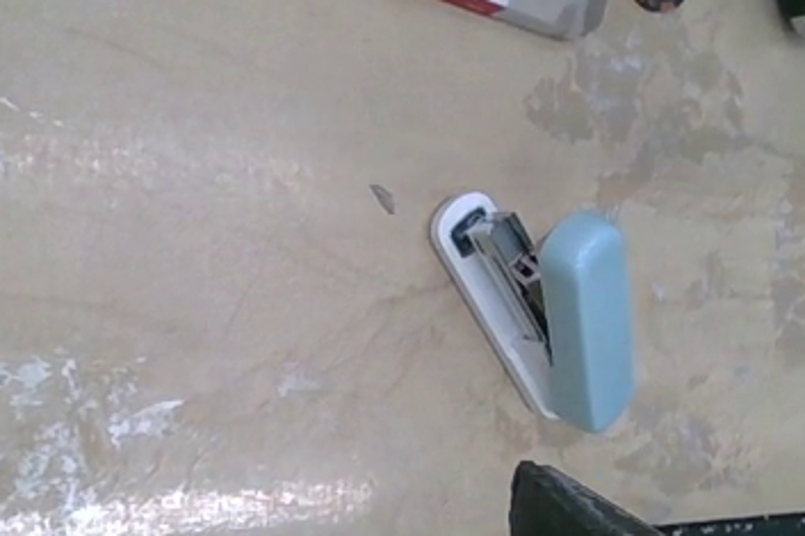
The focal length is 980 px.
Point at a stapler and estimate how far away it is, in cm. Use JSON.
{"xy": [548, 293], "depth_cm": 34.6}
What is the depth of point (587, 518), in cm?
11.6
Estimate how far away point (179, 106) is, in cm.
34.8
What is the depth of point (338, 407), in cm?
38.2
